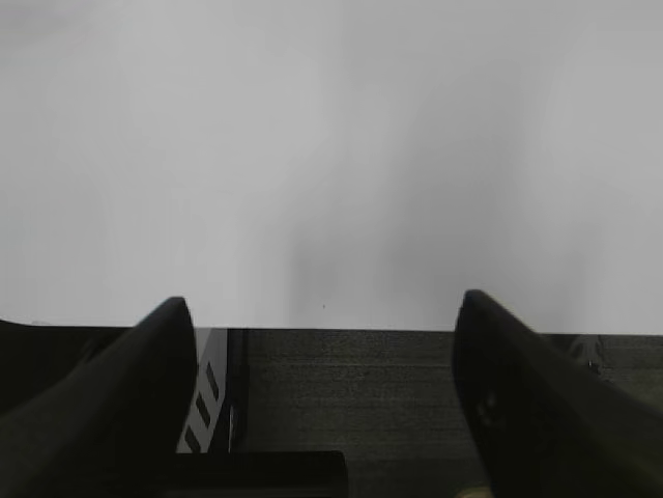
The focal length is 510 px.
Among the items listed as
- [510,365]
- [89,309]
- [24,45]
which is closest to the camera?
[510,365]

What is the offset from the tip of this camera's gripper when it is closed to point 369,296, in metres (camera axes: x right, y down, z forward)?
(0.016, 0.003, 0.096)

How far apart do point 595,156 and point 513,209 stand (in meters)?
0.037

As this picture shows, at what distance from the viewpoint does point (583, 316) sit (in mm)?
225

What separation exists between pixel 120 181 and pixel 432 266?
130 millimetres

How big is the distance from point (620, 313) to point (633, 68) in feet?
0.340

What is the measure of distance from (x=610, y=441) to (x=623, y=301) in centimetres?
18.3

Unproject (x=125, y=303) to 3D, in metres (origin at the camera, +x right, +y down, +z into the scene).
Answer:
(-0.086, 0.030, 0.212)

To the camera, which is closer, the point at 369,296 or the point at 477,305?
the point at 477,305

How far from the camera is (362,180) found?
7.94 inches

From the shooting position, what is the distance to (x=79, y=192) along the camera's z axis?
0.648 ft

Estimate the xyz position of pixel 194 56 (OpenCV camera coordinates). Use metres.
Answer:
(-0.050, -0.063, 0.185)

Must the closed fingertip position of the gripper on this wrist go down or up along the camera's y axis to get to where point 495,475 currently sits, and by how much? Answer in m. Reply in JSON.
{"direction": "down", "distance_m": 0.024}

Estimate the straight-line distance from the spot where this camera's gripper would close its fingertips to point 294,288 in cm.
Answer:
9.4

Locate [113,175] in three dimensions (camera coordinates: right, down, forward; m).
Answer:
(-0.085, -0.021, 0.196)

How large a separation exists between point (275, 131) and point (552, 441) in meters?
0.147

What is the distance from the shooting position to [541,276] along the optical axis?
8.60 inches

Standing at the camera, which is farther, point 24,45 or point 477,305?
point 24,45

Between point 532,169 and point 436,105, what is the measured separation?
0.048m

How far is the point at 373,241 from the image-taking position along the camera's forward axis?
0.688 feet

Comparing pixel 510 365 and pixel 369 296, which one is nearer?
pixel 510 365

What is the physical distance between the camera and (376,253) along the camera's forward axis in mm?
211

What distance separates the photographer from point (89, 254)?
205 millimetres

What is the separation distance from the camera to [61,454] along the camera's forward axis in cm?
6.4

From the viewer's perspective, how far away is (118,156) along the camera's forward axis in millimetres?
194

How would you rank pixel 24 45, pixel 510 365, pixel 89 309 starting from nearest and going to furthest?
pixel 510 365
pixel 24 45
pixel 89 309

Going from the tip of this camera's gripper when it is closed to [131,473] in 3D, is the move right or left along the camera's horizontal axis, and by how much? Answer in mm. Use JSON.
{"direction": "left", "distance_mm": 32}
